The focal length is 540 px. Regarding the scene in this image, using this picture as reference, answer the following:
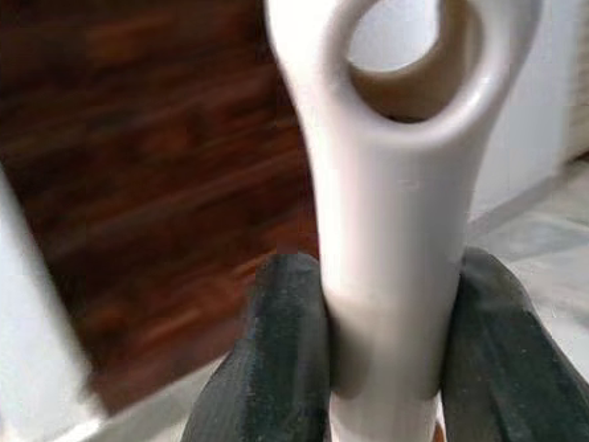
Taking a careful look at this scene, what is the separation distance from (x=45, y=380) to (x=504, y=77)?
940 mm

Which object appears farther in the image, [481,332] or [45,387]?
[45,387]

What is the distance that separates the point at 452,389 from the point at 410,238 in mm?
26

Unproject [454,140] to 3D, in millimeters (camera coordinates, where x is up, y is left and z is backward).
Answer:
(9, -18, -61)

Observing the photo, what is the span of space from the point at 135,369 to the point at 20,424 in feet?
0.60

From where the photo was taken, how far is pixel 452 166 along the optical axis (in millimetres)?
63

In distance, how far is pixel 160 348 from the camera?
37.83 inches

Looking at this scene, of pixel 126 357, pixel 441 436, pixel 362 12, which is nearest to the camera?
pixel 362 12

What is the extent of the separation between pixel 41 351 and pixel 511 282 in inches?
35.24

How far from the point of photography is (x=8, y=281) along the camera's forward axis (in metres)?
0.81

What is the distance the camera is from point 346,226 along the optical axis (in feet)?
0.23

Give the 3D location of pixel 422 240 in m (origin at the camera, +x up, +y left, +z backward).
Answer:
(-0.002, -0.016, -0.068)

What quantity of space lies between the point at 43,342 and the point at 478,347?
2.933 ft

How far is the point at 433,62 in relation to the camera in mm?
67

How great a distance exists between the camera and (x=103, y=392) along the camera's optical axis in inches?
35.96

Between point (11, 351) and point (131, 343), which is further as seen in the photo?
point (131, 343)

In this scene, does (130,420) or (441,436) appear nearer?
(441,436)

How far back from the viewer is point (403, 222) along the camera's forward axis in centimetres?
6.6

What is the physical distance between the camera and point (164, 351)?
3.139ft

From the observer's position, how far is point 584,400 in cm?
5.8

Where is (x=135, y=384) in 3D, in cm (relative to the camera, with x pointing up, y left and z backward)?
(-28.0, 27.0, -93.7)

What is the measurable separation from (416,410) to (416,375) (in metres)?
0.01

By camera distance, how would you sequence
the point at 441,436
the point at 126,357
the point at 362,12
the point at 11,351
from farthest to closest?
the point at 126,357, the point at 11,351, the point at 441,436, the point at 362,12
